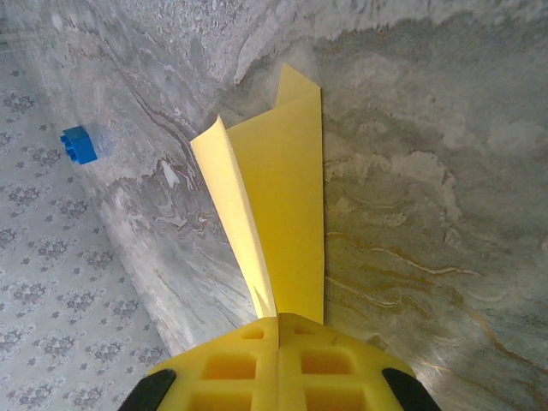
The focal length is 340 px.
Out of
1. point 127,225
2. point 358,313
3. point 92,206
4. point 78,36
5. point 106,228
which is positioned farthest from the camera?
point 92,206

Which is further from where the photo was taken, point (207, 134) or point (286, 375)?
point (207, 134)

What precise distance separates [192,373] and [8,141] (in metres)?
0.770

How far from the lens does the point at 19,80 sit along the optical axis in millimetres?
652

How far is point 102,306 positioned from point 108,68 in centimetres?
60.2

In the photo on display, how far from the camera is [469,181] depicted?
6.6 cm

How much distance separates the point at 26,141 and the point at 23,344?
0.383 metres

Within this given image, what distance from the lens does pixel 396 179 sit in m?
0.080

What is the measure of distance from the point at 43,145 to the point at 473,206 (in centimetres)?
78.5

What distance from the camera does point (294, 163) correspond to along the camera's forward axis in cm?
10.4

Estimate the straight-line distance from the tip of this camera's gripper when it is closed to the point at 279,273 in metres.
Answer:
0.038

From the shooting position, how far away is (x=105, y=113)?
0.271 m

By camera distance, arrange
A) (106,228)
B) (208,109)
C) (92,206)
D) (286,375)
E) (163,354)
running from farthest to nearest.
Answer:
(163,354), (92,206), (106,228), (208,109), (286,375)

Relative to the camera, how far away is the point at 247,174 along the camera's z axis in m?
0.122

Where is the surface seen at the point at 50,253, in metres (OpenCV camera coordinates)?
(-0.438, 0.093, 0.644)

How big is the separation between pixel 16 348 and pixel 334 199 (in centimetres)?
74.8

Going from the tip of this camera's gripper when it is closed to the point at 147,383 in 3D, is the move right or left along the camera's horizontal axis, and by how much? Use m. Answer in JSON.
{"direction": "left", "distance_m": 0.024}

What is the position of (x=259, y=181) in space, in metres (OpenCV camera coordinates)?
(-0.006, -0.009, 0.119)

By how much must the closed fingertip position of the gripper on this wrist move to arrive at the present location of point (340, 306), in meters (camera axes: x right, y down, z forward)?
(0.023, 0.001, 0.028)

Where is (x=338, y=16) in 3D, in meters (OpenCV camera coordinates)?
(0.014, -0.042, 0.073)

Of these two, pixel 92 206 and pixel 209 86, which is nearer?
pixel 209 86

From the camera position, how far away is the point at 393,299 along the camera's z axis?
3.85 inches

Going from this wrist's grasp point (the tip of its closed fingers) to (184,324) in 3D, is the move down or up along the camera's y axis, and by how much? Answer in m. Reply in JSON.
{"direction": "down", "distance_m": 0.107}

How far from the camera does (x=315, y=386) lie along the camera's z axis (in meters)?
0.059

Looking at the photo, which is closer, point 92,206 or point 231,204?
point 231,204

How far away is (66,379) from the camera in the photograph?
0.634m
